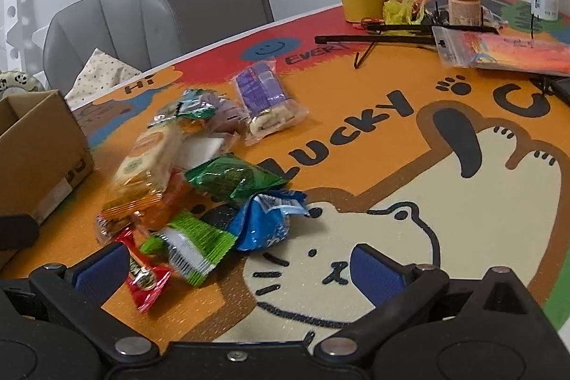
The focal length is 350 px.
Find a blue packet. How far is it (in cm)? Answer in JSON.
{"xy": [259, 225], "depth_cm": 21.3}
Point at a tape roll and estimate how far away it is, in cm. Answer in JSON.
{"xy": [361, 2], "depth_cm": 49.8}
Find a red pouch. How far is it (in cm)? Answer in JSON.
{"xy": [147, 280], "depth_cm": 21.0}
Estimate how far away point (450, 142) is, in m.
0.25
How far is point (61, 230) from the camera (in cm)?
30.3
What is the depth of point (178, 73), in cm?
55.1
